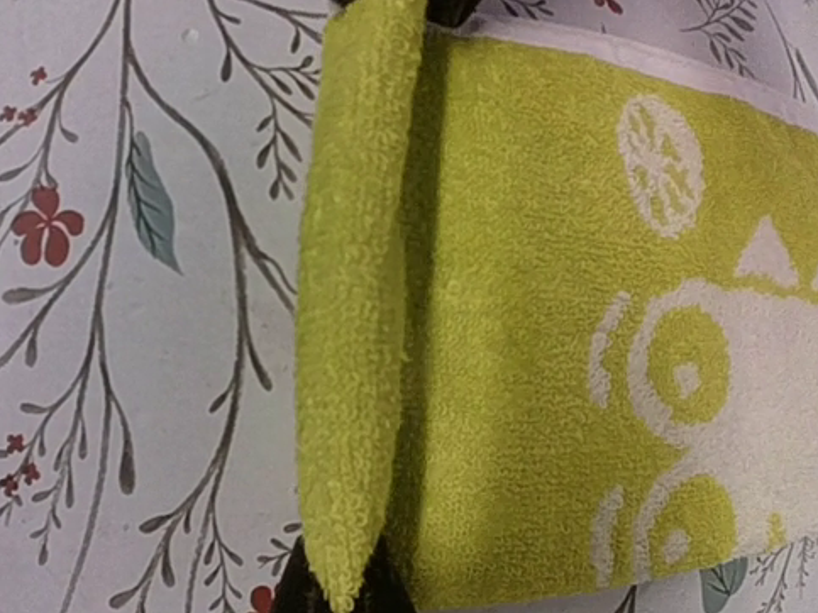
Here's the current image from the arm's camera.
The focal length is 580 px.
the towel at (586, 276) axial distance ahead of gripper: 0.04 meters.
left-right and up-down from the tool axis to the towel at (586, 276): Right by 0.05 meters / up by 0.04 meters.
